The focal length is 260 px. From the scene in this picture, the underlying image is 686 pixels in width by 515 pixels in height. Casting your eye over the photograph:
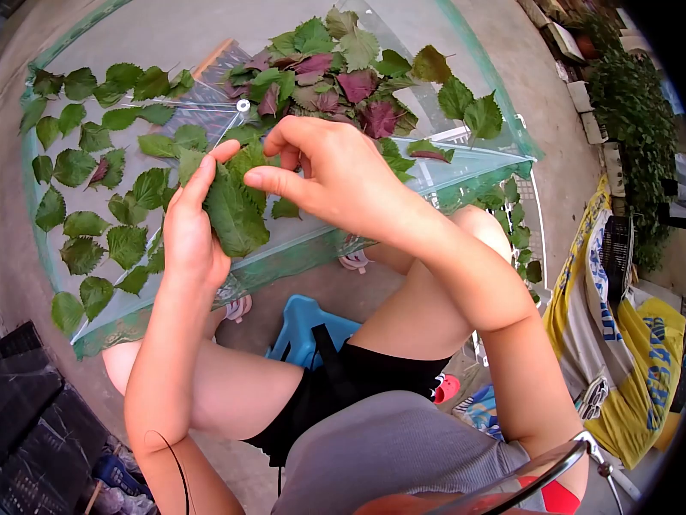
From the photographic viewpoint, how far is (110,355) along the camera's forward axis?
0.210m

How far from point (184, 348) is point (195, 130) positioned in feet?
1.252

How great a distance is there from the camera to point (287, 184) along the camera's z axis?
7.33 inches

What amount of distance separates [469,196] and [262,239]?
572 millimetres

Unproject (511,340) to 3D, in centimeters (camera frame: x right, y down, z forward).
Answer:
(19.6, 9.2, 24.4)

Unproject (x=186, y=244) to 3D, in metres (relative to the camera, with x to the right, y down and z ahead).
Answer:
(-0.119, -0.011, 0.176)

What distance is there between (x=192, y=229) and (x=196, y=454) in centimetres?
27.0

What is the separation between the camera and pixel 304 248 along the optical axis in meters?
0.258

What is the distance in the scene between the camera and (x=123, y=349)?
21.8 cm

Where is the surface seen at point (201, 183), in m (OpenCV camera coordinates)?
(-0.113, -0.062, 0.186)

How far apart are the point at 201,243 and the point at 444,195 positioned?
0.811 ft

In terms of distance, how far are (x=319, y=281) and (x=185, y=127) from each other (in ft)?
1.855

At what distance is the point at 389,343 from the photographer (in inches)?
15.87

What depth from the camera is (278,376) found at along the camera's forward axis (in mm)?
414

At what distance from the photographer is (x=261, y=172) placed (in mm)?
185

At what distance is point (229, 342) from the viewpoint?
73.9cm

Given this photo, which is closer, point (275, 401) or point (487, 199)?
point (275, 401)

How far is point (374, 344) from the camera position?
0.436 metres

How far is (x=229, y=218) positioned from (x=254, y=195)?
0.034m
